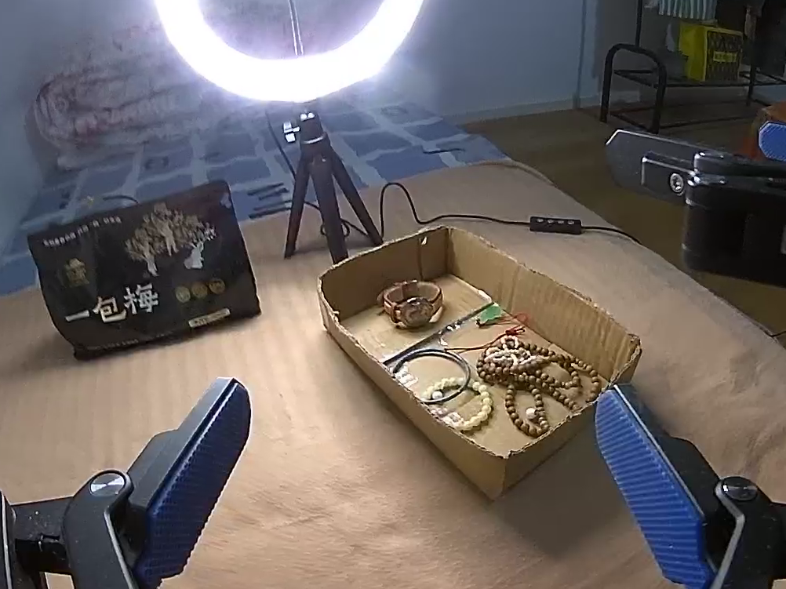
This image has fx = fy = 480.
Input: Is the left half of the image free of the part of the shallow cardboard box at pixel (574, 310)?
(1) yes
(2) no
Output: (1)
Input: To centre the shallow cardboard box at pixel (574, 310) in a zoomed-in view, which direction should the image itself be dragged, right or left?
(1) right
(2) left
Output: (2)
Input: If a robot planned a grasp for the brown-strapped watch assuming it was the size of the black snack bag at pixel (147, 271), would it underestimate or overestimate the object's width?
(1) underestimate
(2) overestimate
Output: (2)
